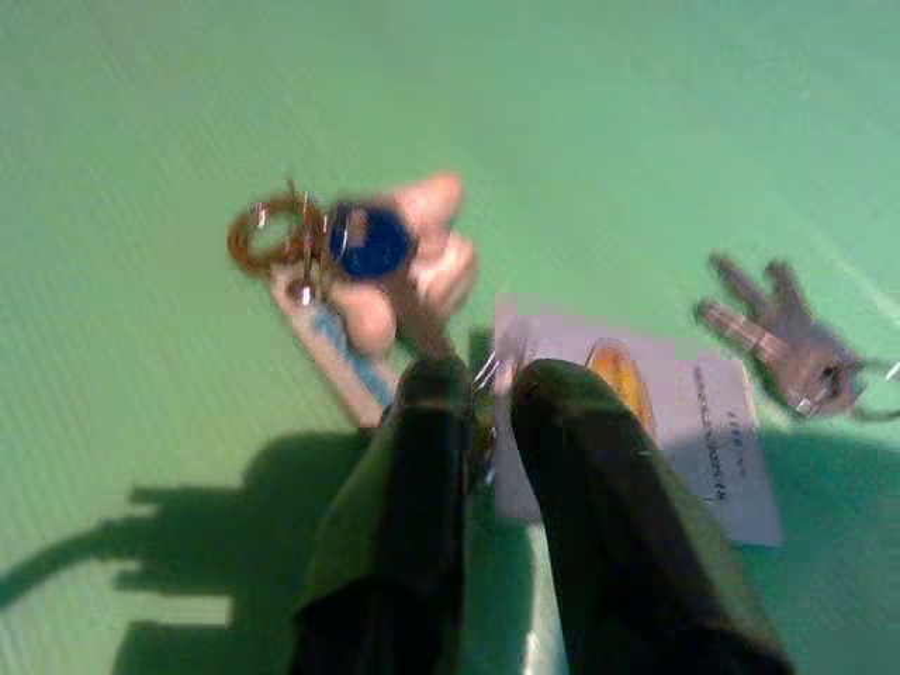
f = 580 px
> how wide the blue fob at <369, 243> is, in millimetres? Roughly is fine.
I'd put it at 19 millimetres.
